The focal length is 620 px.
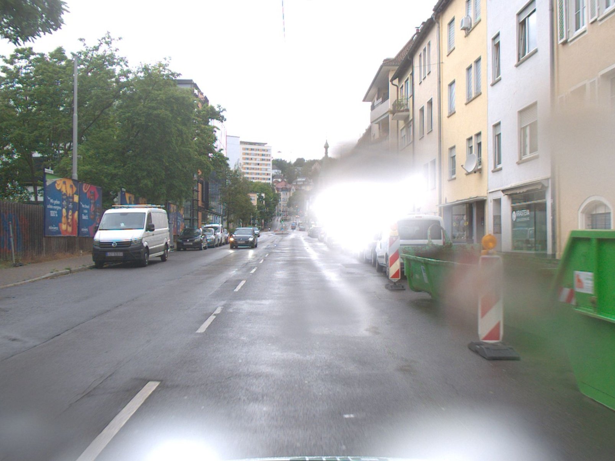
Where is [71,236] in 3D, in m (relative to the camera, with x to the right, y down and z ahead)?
(-11.11, 0.28, 29.19)

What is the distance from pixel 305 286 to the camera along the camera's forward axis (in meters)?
15.2

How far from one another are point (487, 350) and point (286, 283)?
967 centimetres

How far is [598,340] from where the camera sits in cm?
565

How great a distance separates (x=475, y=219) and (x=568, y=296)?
21.5 metres

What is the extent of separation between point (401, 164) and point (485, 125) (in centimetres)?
1888

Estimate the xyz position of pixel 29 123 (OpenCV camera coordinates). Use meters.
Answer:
(-21.34, -7.85, 47.56)

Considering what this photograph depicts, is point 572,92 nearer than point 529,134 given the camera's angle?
Yes

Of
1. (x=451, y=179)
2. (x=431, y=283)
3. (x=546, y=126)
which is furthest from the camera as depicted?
(x=451, y=179)

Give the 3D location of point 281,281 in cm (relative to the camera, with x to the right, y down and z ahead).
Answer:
(-71, 133, 1716)

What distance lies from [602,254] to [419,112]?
33.0 meters

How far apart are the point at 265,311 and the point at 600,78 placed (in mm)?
11302

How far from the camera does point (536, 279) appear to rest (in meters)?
8.10

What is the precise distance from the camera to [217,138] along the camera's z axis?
5480 centimetres

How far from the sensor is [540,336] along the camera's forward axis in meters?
8.38

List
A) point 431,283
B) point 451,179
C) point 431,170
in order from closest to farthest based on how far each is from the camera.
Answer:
point 431,283
point 451,179
point 431,170

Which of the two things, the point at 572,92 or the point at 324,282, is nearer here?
the point at 324,282

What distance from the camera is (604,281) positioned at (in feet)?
17.7

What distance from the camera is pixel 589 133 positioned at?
16948 mm

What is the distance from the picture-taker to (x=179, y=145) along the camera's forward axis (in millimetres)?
42535

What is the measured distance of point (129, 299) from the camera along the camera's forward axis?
12.7m

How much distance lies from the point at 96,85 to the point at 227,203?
34.2 meters

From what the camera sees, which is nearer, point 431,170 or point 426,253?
point 426,253
